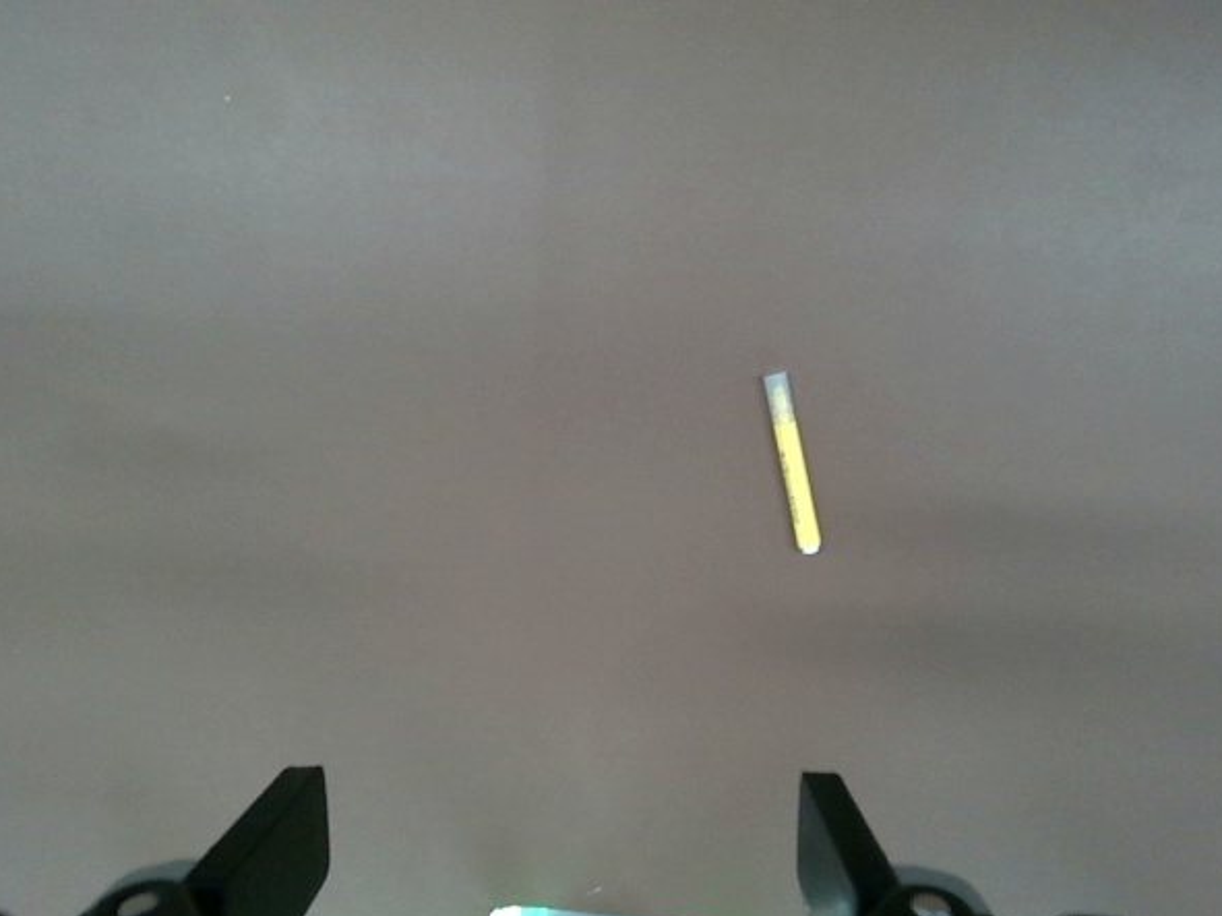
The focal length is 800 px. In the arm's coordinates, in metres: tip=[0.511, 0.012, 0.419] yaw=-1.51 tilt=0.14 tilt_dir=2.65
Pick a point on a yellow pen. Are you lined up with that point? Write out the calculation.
Yellow pen: at (790, 466)
Going straight down, the gripper lands at: (646, 446)
Offset right in the picture ≈ 0.103 m
Offset up in the picture ≈ -0.014 m
Picture right, in the arm's axes = (cos(yaw), sin(yaw)) = (cos(-1.51), sin(-1.51)) = (0.061, -0.998)
Picture up, in the arm's axes = (-sin(yaw), cos(yaw)) = (0.998, 0.061)
Move = offset right · picture right + offset up · picture up = 0.103 · (0.061, -0.998) + (-0.014) · (0.998, 0.061) = (-0.008, -0.104) m
Goal = tip + move = (0.511, 0.012) + (-0.008, -0.104) = (0.503, -0.092) m
Length of the move = √((-0.008)² + (-0.104)²) = 0.104 m
Lined up (within 0.02 m)? 0.104 ≥ 0.02, so no
